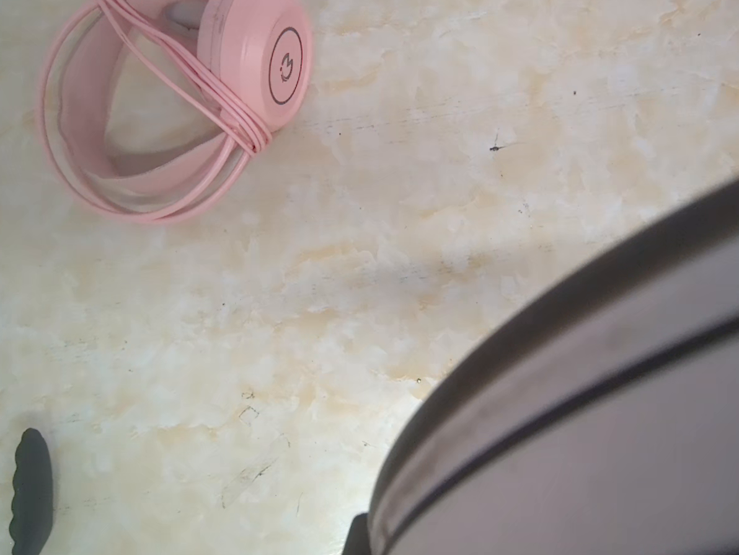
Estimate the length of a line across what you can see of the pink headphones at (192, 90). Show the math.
Physical span ≈ 17.6 cm
Edges: (81, 9), (266, 144)
Apparent span = sqrt((266 - 81)^2 + (144 - 9)^2) = 229 px
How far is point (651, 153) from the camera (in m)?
0.387
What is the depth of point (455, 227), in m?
0.370
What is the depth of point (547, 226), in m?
0.375
